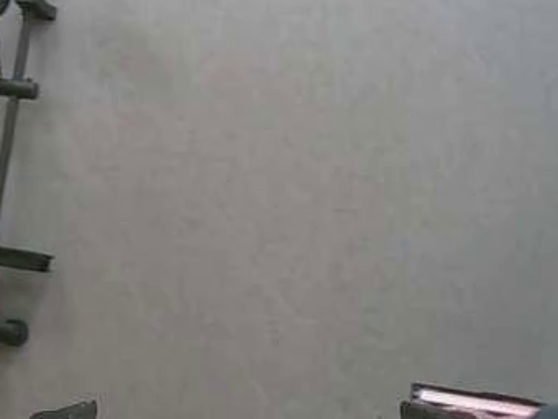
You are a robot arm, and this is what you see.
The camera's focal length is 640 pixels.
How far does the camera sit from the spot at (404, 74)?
Its depth is about 5 ft.
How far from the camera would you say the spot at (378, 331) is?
Around 5 ft.
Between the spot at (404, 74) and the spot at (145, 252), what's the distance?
2 ft
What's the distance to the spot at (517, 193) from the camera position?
Depth: 5 ft.
